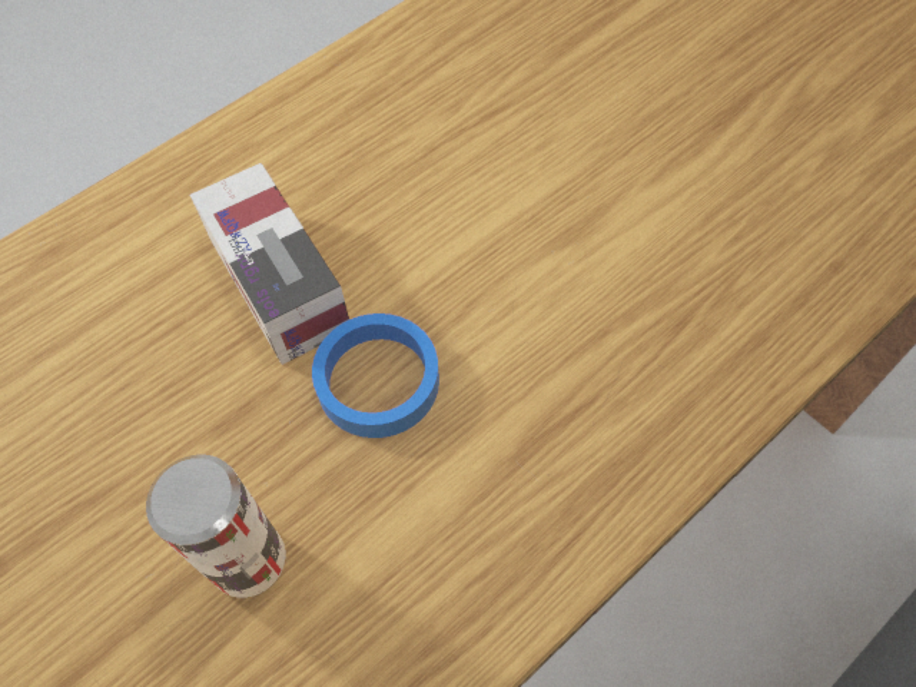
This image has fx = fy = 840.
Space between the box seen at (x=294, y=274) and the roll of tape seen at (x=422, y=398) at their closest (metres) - 0.005 m
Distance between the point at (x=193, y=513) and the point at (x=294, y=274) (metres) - 0.220 m
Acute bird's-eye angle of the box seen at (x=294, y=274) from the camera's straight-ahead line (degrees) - 29 deg
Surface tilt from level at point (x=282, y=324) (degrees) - 89 deg
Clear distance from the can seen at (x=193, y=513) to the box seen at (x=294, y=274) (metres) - 0.128 m
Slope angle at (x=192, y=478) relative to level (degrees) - 0 deg
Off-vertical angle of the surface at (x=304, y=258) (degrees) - 90 deg
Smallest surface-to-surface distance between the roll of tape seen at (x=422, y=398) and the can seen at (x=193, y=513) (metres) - 0.089 m
